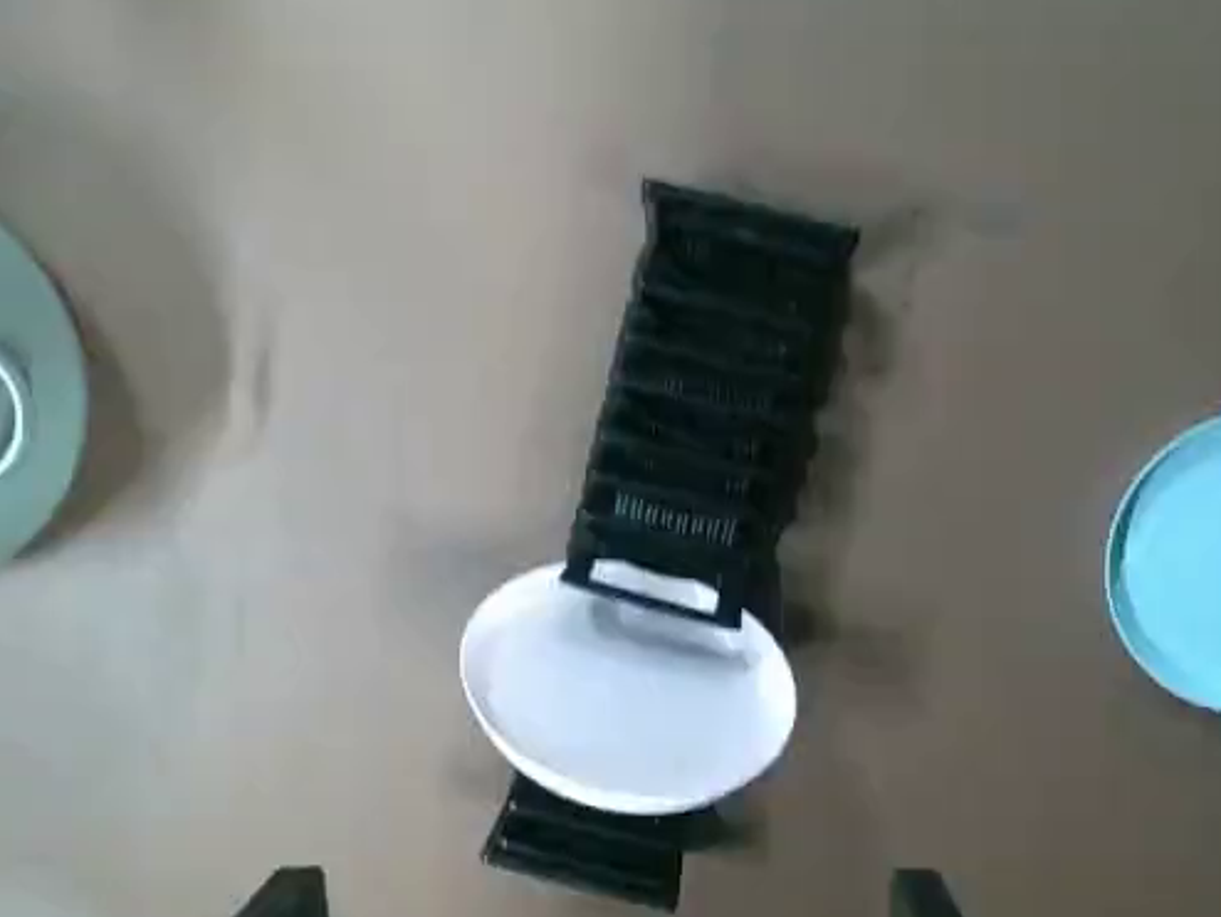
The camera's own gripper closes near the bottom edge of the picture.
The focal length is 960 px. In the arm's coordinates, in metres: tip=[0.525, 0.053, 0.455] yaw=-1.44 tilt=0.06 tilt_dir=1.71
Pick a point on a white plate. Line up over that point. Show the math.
White plate: at (629, 710)
Spot straight below the gripper: (695, 554)
Error right in the picture ~ -0.036 m
Error up in the picture ~ -0.082 m
Picture right, in the arm's axes = (cos(yaw), sin(yaw)) = (cos(-1.44), sin(-1.44)) = (0.130, -0.991)
Picture up, in the arm's axes = (-sin(yaw), cos(yaw)) = (0.991, 0.130)
Move = error right * picture right + error up * picture up = -0.036 * (0.130, -0.991) + (-0.082) * (0.991, 0.130) = (-0.086, 0.025) m
New position = tip + move = (0.525, 0.053) + (-0.086, 0.025) = (0.439, 0.078) m
Distance to move = sqrt((-0.086)**2 + 0.025**2) = 0.090 m
Already lined up (within 0.02 m)? 0.090 >= 0.02, so no
